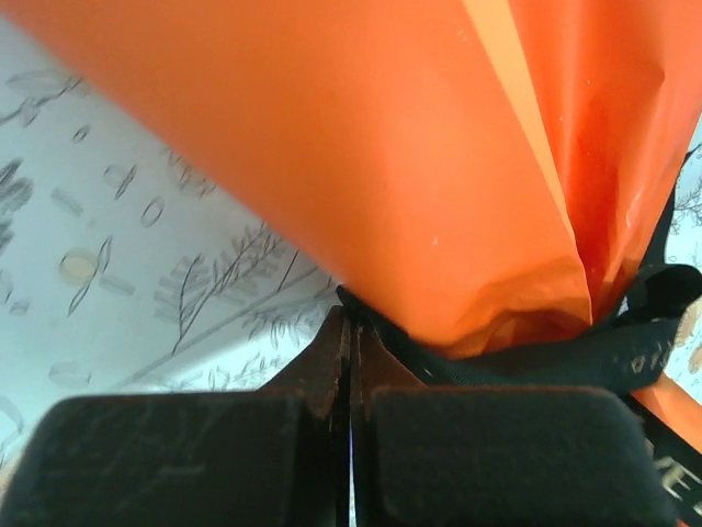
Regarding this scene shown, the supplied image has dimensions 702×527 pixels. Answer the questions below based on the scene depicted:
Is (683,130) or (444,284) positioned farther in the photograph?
(683,130)

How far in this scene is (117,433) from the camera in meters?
0.032

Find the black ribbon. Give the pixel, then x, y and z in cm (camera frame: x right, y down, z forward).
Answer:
(548, 357), at (6.6, 3.0, 14.0)

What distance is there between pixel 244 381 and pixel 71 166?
3.42 inches

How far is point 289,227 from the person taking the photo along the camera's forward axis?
0.112 m

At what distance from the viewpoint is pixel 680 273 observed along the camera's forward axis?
0.552 ft

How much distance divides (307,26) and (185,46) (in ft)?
0.084

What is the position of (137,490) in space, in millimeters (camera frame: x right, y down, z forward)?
(-14, 16, 29)

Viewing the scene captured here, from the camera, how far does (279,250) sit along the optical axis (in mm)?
148

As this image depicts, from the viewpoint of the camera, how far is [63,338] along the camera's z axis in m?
0.126

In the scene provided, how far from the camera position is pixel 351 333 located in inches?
4.65

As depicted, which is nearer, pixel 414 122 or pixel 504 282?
pixel 414 122

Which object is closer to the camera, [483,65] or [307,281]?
[483,65]

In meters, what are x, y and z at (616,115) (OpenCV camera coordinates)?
(0.087, -0.048, 0.137)

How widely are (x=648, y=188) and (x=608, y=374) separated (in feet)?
0.211

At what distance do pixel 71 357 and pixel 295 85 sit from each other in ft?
0.346

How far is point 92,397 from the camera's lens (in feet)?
0.111

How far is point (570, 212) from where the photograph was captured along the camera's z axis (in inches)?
6.21
